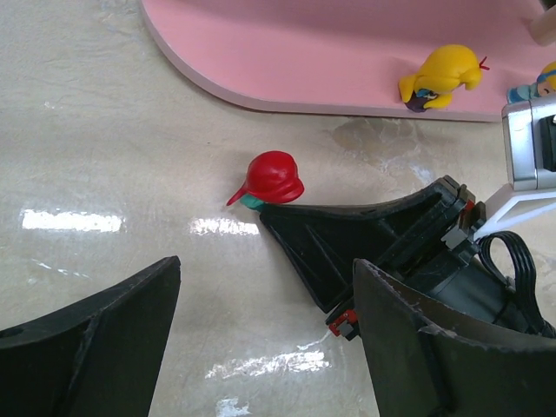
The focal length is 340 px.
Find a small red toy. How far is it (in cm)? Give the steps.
Location: (273, 182)
Endpoints: (264, 153), (265, 202)
Size in pixels = sqrt((265 - 264)**2 + (202 - 153)**2) = 49 px
True size ~ 3.0 cm
Depth = focal length * true size / size in pixels = 340 * 3.0 / 49 = 20.8 cm
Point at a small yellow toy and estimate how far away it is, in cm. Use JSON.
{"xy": [453, 65], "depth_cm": 22.1}
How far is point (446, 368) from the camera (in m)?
0.068
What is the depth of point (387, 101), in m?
0.261
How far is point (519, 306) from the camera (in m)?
0.165
